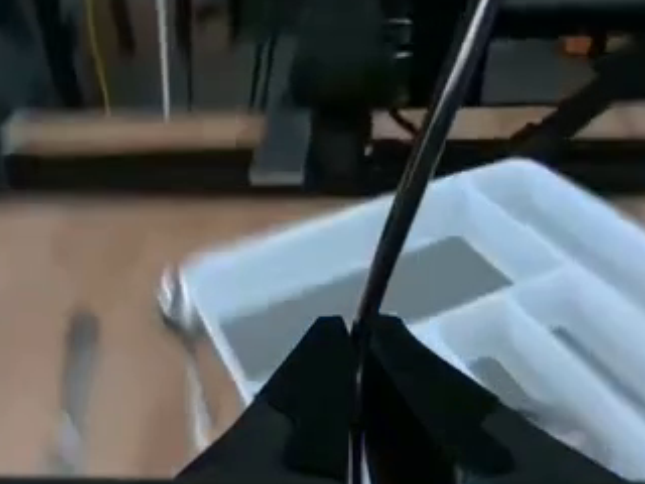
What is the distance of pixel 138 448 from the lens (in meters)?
0.391

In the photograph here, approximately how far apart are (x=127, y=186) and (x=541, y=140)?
0.388m

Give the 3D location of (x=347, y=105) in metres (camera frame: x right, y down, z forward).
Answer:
(0.020, -0.118, 0.566)

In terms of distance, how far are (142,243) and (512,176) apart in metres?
0.316

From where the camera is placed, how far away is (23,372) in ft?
1.452

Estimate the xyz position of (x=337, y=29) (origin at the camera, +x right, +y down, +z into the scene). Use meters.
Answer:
(0.011, -0.170, 0.520)

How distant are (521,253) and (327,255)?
0.142m

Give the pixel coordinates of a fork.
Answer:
(450, 77)

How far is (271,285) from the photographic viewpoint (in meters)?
0.494

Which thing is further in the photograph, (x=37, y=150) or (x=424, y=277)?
(x=37, y=150)

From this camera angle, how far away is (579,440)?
1.247ft

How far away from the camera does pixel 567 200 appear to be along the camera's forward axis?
1.664ft

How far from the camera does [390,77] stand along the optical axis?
54.6 cm

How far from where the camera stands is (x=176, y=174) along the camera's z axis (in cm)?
64.5

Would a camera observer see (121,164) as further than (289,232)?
Yes

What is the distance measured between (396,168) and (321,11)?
0.520 ft

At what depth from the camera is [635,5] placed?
0.805 m

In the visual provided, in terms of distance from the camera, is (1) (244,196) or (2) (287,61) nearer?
(2) (287,61)
